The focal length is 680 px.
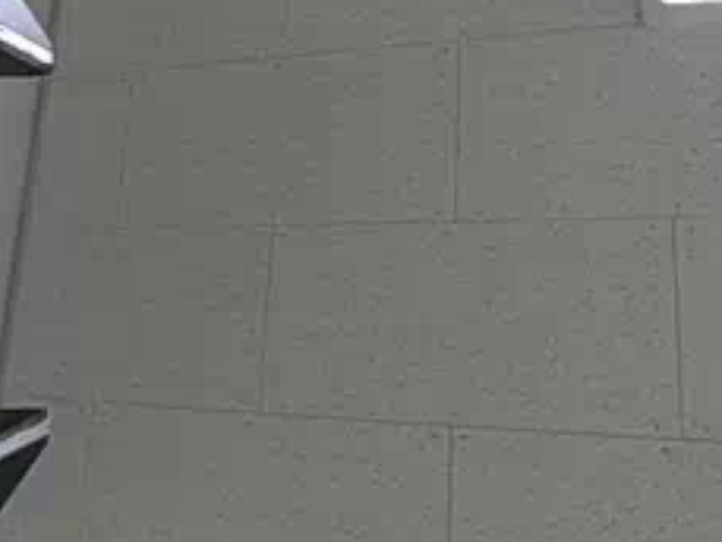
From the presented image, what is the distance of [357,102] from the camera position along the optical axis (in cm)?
109.9

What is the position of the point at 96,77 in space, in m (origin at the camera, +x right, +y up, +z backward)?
(-0.496, 0.363, -1.245)

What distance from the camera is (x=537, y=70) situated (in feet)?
3.378

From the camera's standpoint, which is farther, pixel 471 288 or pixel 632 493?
pixel 471 288

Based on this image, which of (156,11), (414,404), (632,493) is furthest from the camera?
(156,11)

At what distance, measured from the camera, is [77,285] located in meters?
1.178

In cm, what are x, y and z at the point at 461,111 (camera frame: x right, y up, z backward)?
(15.5, 24.7, -105.0)

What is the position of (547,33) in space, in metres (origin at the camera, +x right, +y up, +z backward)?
(0.285, 0.366, -1.036)

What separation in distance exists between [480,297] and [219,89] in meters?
0.578

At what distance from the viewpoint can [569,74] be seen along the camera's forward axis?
1.016 meters

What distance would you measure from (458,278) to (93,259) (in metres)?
0.635

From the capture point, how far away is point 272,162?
112.1 cm

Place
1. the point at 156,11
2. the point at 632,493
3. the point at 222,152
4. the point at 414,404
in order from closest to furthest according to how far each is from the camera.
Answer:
the point at 632,493
the point at 414,404
the point at 222,152
the point at 156,11

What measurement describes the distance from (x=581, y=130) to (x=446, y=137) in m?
0.199

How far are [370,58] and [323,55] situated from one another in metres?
0.083

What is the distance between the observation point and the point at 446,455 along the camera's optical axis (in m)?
0.972

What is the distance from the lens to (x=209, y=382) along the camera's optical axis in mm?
1084

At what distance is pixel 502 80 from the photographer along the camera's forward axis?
3.416 feet

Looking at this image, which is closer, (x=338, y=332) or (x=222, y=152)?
(x=338, y=332)

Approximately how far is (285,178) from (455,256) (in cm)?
30.9

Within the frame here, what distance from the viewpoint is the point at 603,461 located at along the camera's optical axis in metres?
0.918

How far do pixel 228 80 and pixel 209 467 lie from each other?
25.46 inches
